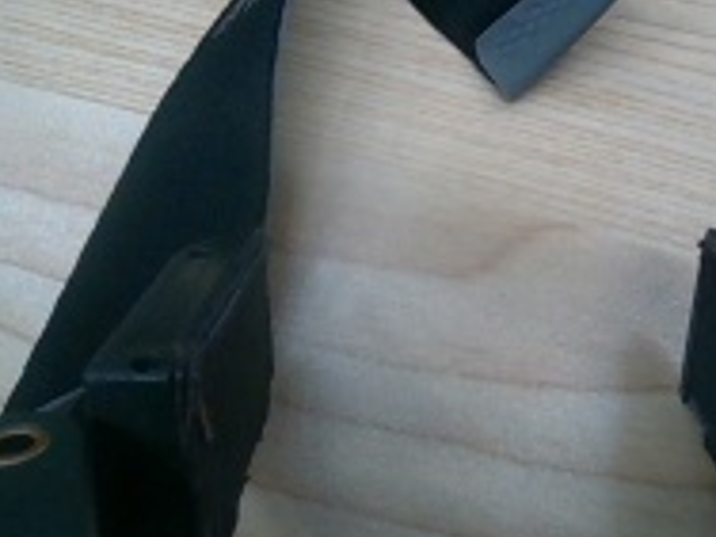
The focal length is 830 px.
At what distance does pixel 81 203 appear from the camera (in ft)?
0.414

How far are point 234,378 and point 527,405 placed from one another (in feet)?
0.147

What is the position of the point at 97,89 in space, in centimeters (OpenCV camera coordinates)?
(-4.3, -2.9, 13.7)

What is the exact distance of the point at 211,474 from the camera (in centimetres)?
7.2

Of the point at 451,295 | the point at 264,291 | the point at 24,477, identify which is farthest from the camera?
the point at 451,295

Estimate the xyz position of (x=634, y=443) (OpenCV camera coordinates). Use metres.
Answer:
(0.035, 0.022, 0.105)

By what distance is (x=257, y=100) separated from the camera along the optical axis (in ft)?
0.362

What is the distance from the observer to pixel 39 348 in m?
0.095

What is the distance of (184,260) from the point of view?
0.279 feet

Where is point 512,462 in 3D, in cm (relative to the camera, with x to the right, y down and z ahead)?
(2.0, 2.5, 10.4)

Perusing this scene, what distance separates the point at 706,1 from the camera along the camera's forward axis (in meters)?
0.141

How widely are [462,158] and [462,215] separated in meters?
0.010

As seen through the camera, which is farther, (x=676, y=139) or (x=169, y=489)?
(x=676, y=139)

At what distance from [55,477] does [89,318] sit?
3.7 cm

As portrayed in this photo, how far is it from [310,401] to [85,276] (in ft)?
0.106

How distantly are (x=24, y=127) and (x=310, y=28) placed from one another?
4.9 centimetres

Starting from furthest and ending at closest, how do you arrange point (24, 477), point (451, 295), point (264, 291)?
point (451, 295) > point (264, 291) > point (24, 477)

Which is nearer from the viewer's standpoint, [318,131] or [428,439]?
[428,439]

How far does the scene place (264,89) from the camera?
11.4 centimetres

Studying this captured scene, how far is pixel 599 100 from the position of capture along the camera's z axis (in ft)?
0.432

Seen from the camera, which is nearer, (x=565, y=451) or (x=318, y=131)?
(x=565, y=451)

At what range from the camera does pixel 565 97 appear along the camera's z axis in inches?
5.21

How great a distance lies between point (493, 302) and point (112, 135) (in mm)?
66
